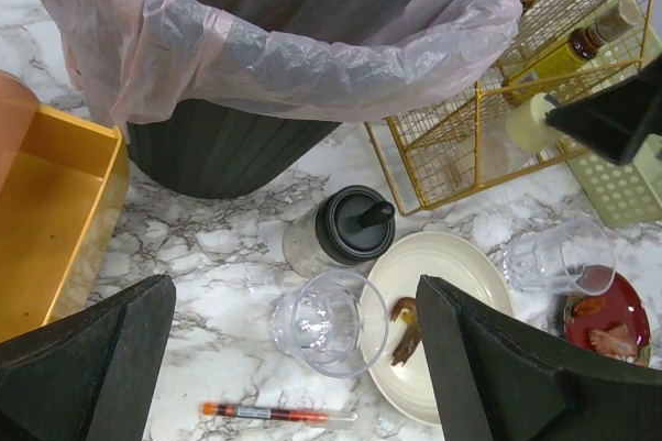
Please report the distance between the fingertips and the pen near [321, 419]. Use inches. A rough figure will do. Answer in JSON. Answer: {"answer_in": 12}
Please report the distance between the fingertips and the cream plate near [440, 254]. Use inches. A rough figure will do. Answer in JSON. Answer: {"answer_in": 14}
